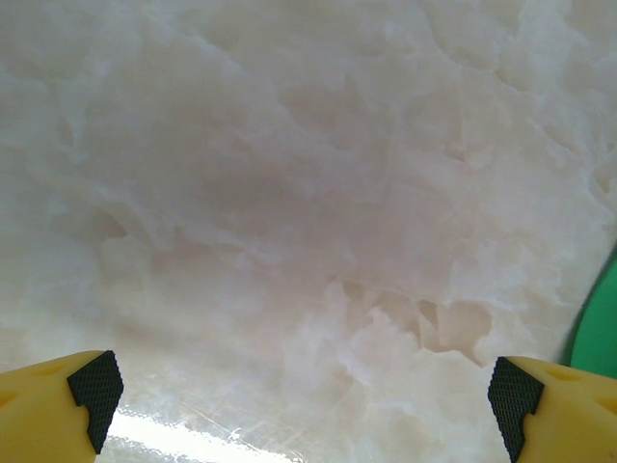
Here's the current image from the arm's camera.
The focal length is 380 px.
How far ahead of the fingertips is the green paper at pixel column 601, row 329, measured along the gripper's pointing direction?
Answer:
7.6 cm.
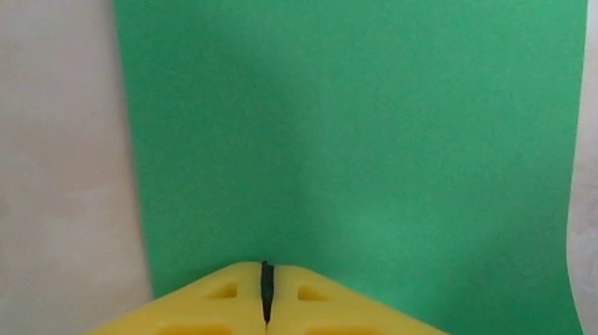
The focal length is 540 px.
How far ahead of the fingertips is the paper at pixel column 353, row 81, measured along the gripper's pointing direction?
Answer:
1.6 cm.
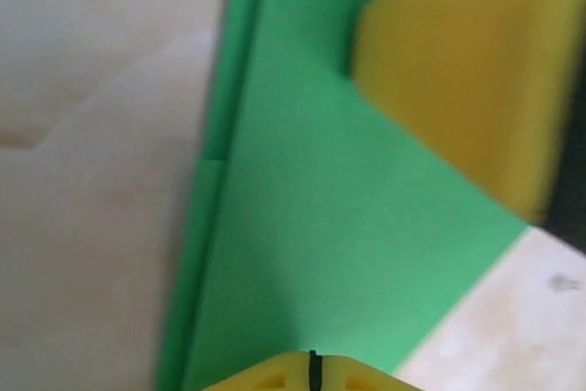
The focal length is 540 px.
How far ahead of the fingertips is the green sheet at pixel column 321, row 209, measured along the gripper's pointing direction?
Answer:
1.7 cm.
